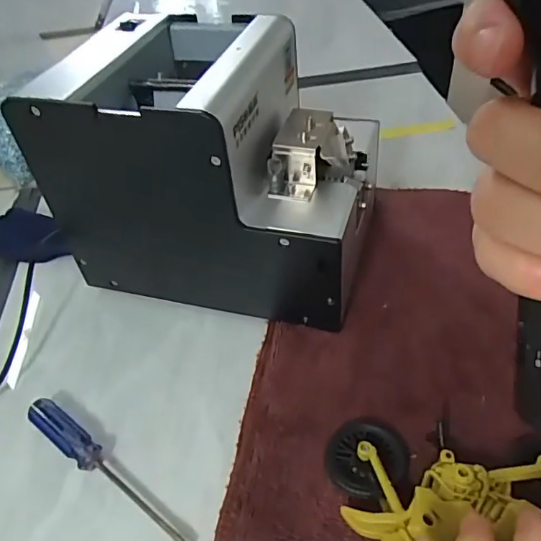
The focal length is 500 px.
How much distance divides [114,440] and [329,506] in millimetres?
121

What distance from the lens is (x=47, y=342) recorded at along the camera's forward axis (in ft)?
1.094

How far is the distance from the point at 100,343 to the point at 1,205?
0.578 feet

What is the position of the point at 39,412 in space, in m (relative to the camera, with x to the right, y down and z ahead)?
(-0.129, 0.079, 0.280)

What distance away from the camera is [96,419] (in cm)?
28.7

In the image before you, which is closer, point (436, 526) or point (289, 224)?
point (436, 526)

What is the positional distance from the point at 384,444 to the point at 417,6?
120.8cm

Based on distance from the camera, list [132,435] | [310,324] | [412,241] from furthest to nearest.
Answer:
1. [412,241]
2. [310,324]
3. [132,435]

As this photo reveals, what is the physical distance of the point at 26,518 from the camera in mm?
253

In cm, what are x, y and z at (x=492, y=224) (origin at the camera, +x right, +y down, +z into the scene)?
(6.5, -1.3, 14.7)

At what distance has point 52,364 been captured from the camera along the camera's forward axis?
1.042 ft

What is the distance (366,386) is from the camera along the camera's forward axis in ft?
0.908

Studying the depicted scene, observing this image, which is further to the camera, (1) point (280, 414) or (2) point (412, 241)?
(2) point (412, 241)

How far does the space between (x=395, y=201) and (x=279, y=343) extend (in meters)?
0.165

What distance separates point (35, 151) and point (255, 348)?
168 millimetres

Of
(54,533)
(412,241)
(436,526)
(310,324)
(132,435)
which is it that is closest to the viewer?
(436,526)

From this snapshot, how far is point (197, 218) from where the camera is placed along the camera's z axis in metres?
0.277

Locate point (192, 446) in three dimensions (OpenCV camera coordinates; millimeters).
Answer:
(-42, 96, 273)

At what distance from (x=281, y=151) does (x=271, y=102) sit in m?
0.043

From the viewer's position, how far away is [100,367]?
31.6 cm

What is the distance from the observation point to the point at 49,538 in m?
0.246

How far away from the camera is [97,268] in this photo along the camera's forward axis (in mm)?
339

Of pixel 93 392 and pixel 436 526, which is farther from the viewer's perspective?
pixel 93 392
